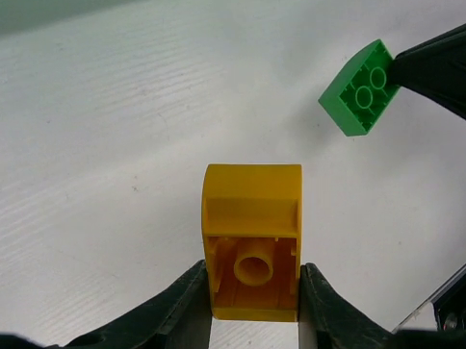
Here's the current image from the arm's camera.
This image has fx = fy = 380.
If you rotated this photo by 180 degrees, would the green brick at (358,96) be the higher of the two, compared with the yellow studded plastic brick at (251,205)? Format: JSON
=> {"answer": "no"}
Seen by the camera, which item is not farther left, the yellow studded plastic brick at (251,205) or the green brick at (358,96)? Format: JSON
=> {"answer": "the green brick"}
If a gripper meant to grasp the leftmost of the yellow studded plastic brick at (251,205) or the green brick at (358,96) in the image slipped onto the other one, which did it end up grasping? Format: JSON
=> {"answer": "the green brick"}
